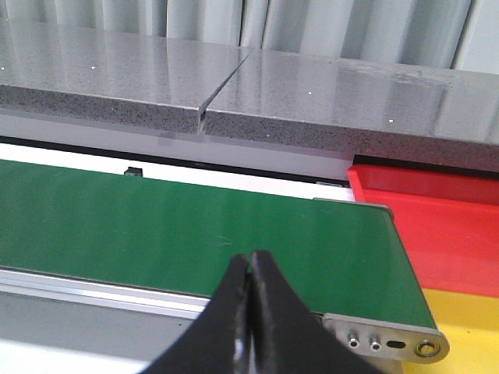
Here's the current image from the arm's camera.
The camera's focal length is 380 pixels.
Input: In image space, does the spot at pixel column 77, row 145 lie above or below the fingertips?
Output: above
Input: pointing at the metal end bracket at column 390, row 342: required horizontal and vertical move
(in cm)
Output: right: 8.8 centimeters / down: 11.6 centimeters
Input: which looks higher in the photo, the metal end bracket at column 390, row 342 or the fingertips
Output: the fingertips
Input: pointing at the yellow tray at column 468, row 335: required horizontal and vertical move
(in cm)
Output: right: 18.6 centimeters / down: 17.2 centimeters
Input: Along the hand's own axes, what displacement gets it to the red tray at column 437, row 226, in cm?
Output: right: 23.6 centimeters / down: 15.8 centimeters / forward: 34.1 centimeters
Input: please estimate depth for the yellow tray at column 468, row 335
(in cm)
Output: 33.2 centimeters
